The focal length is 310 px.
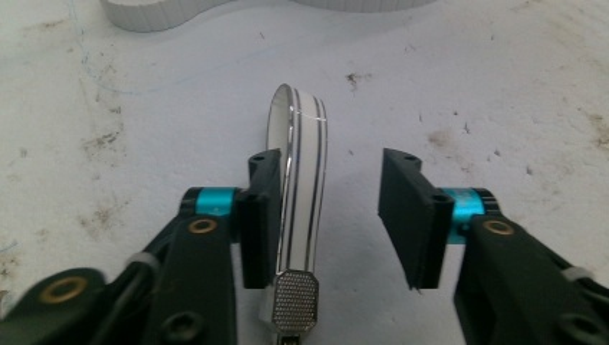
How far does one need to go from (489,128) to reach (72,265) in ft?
0.59

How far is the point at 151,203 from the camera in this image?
12.4 centimetres

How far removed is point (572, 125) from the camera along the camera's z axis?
0.14 m

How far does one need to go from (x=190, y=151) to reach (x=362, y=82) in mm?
88

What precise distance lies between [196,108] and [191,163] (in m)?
0.03

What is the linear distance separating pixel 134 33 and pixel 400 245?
0.588 feet

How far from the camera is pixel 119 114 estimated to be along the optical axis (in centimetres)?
14.6

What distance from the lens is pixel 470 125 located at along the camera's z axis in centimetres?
14.1

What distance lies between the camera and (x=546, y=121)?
14.2 centimetres

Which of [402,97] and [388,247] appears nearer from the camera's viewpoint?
[388,247]

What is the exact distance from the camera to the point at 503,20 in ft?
0.58

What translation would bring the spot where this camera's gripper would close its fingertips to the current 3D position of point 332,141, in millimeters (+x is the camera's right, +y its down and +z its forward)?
(3, -21, 24)

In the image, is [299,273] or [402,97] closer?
[299,273]

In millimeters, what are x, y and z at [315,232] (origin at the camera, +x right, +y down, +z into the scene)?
(3, 19, 99)

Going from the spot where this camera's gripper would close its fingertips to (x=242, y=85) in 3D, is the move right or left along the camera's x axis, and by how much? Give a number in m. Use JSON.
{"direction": "left", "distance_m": 0.041}

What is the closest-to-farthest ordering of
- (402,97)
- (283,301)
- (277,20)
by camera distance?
(283,301) → (402,97) → (277,20)

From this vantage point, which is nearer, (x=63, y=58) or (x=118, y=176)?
(x=118, y=176)

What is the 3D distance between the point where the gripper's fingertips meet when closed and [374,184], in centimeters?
2.3

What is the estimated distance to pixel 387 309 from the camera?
0.344ft

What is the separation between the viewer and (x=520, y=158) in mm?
133

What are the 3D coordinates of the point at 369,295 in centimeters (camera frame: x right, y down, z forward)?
(2.2, 4.2, 10.7)

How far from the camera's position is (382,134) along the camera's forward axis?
13.9 centimetres

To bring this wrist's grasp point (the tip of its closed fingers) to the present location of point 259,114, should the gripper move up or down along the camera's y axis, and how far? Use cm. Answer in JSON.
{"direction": "up", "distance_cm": 3.5}

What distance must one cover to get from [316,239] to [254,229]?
0.04 meters

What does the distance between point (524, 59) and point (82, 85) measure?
22.7cm

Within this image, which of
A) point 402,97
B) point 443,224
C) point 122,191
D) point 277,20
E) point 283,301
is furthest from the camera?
point 277,20

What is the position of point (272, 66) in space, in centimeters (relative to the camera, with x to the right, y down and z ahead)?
(-1.7, -5.4, 16.0)
